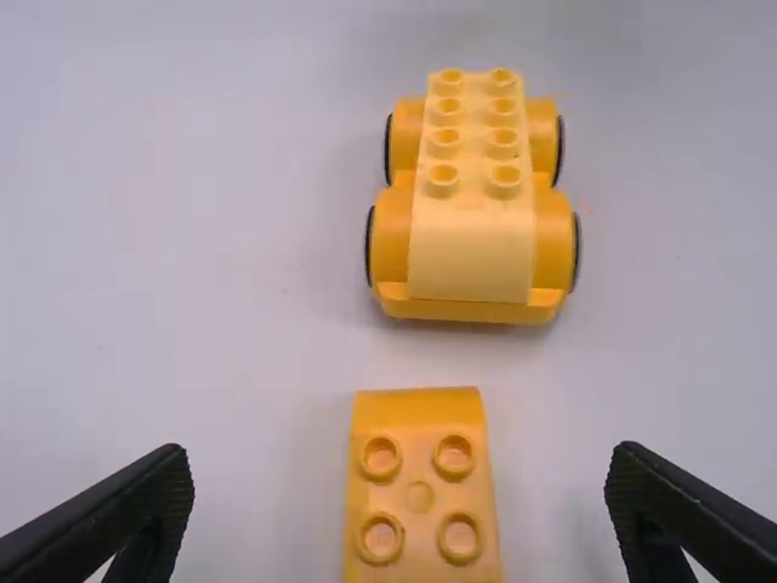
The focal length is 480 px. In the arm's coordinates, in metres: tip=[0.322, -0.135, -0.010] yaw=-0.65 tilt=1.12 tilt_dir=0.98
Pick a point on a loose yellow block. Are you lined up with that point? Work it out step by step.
Loose yellow block: at (419, 487)
Where the gripper would land if lowered straight down: (406, 480)
Gap right in the image ≈ 0.003 m
Gap up in the image ≈ 0.000 m
Image right, in the arm's axes = (cos(yaw), sin(yaw)) = (cos(-0.65), sin(-0.65)) = (0.796, -0.605)
Image up, in the arm's axes = (-sin(yaw), cos(yaw)) = (0.605, 0.796)
Move = gap right × image right + gap up × image up = 0.003 × (0.796, -0.605) + 0.000 × (0.605, 0.796) = (0.002, -0.002) m
Target = tip + move = (0.322, -0.135) + (0.002, -0.002) = (0.324, -0.137) m
Length of the move = √(0.002² + (-0.002)²) = 0.003 m
Lined up (within 0.02 m)? 0.003 < 0.02, so yes
